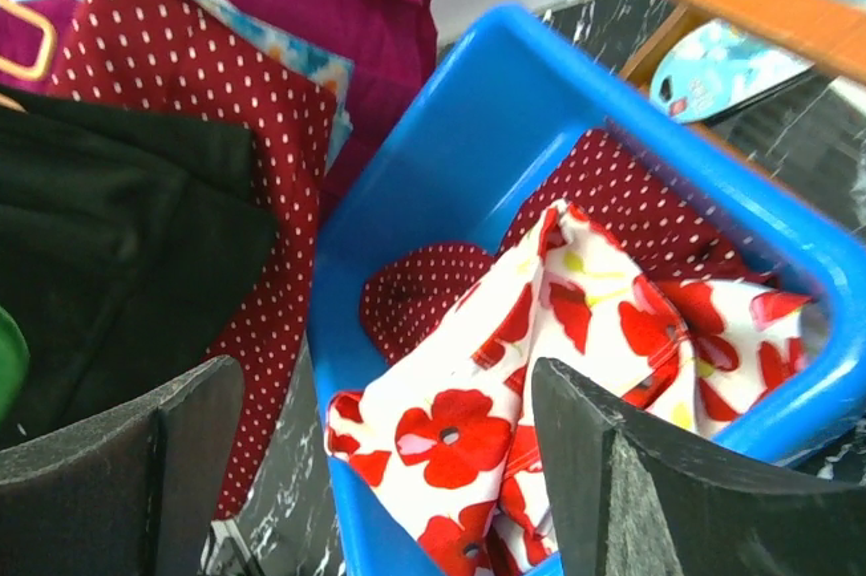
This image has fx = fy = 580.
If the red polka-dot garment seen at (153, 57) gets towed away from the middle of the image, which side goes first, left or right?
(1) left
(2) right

(1)

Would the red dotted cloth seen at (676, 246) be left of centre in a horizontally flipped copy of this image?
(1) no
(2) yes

(2)

